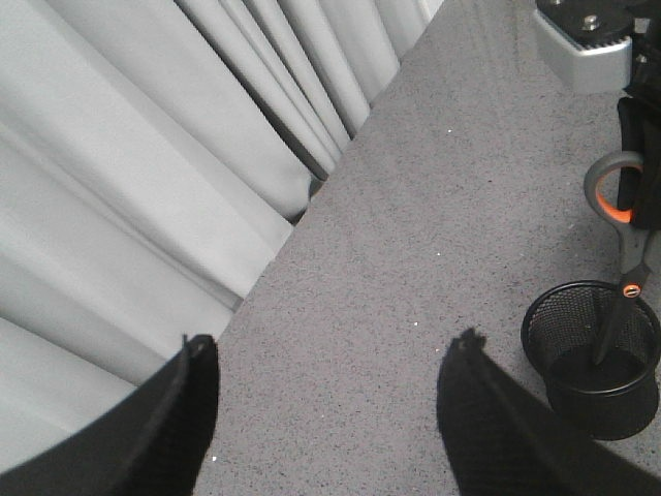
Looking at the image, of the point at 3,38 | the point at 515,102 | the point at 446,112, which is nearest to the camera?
the point at 3,38

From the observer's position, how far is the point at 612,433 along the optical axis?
39.3 cm

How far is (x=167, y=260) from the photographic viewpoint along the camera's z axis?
597mm

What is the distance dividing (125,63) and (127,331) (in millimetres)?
279

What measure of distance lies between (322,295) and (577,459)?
0.555 meters

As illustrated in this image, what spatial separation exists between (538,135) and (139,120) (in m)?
0.471

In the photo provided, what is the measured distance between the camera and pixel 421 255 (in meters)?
0.597

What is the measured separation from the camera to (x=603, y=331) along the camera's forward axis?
1.209 feet

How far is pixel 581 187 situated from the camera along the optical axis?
56.7 cm

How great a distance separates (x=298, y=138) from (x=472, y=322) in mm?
368

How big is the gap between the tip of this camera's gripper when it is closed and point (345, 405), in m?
0.423

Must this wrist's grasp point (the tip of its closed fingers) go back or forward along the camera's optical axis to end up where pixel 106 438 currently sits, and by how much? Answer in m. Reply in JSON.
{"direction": "back", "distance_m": 0.044}

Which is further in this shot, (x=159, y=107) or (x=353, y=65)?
(x=353, y=65)

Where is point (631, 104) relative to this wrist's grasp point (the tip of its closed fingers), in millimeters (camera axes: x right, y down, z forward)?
(145, -92, 130)

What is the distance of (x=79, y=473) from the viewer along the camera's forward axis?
63 millimetres

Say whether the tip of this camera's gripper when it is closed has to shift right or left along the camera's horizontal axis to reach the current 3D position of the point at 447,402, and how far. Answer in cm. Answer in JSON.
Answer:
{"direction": "right", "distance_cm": 2.5}

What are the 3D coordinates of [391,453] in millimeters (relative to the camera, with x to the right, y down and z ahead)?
(55, 204, 464)

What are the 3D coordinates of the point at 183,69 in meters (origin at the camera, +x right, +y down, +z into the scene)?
(-0.166, -0.177, 0.576)

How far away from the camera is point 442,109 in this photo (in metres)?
0.759

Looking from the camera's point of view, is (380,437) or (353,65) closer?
(380,437)

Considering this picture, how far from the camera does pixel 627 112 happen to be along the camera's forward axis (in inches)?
9.95

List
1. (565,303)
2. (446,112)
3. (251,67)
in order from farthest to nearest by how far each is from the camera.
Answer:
(446,112) > (251,67) > (565,303)

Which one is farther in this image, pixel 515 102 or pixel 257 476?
pixel 515 102

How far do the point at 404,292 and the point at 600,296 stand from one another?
0.755 ft

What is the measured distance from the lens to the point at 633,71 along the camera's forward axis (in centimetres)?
22.7

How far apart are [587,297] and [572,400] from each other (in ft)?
0.245

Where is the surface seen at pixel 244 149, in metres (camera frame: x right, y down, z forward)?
(-0.115, -0.103, 0.672)
